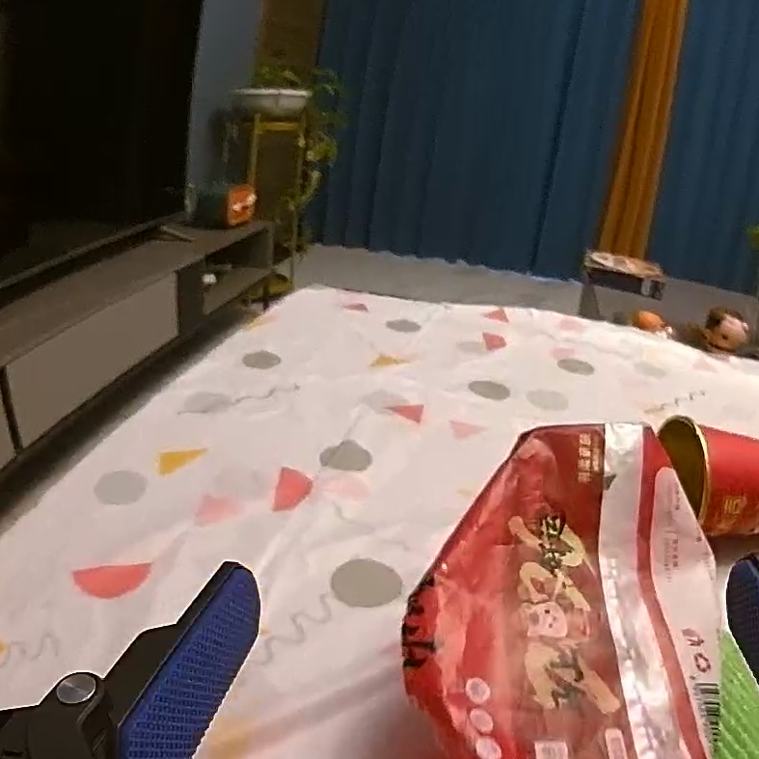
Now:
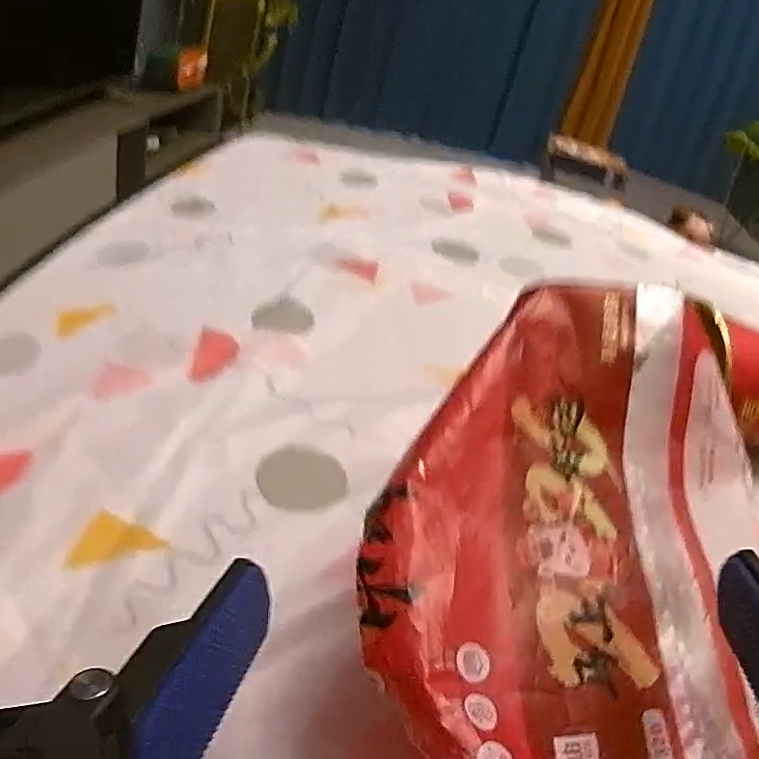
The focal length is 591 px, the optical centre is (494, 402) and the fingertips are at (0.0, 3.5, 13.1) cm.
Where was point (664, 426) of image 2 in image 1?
[632, 528]
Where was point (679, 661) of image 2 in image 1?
[637, 696]
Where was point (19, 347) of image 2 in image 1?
[129, 481]
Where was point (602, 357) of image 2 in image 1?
[578, 480]
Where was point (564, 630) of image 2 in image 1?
[545, 672]
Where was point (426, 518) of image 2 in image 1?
[447, 598]
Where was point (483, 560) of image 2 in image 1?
[487, 625]
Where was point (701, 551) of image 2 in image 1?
[663, 618]
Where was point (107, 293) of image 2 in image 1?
[198, 437]
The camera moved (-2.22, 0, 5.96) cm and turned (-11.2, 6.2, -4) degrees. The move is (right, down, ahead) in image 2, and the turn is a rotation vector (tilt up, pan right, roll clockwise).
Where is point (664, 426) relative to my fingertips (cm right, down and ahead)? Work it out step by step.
Match in image 1: (632, 528)
Lens distortion: small
Without the rotation = (632, 528) rotated by (11.2, -6.2, 4) degrees = (559, 416)
Disparity in x = 559 - 664 = -105 px
Pixels from centre = 559 - 494 = 65 px
Depth = (focal length × move right - pixels from centre × move ahead) / disparity = (591 × (-2.22) - 65 × 5.96) / (-105) = (-1312.02 - 387.4) / (-105) = -1699.42 / (-105) = 16.2 cm
Right of the camera = (x - centre x) × depth / focal length = (664 - 494) × 16.2 / 591 = 4.7 cm
Down from the camera = (y - centre y) × depth / focal length = (426 - 402) × 16.2 / 591 = 0.7 cm
From the fingertips = (right, down, depth) - fingertips = (4.7, 0.7, 16.2) - (0.0, 3.5, 13.1) = (4.7, -2.8, 3.1) cm
Between the fingers? no
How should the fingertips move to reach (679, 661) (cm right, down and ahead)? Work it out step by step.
Match in image 1: (637, 696)
Lens distortion: large, but it mostly cancels out here
Without the rotation = (637, 696) rotated by (11.2, -6.2, 4) degrees = (548, 565)
Disparity in x = 548 - 679 = -131 px
Pixels from centre = 548 - 494 = 54 px
Depth = (focal length × move right - pixels from centre × move ahead) / disparity = (591 × (-2.22) - 54 × 5.96) / (-131) = (-1312.02 - 321.84) / (-131) = -1633.86 / (-131) = 12.5 cm
Right of the camera ≈ 4.3 cm
Down from the camera ≈ 6.1 cm
From the fingertips = (right, down, depth) - fingertips = (4.3, 6.1, 12.5) - (0.0, 3.5, 13.1) = (4.3, 2.6, -0.6) cm
Between the fingers? no
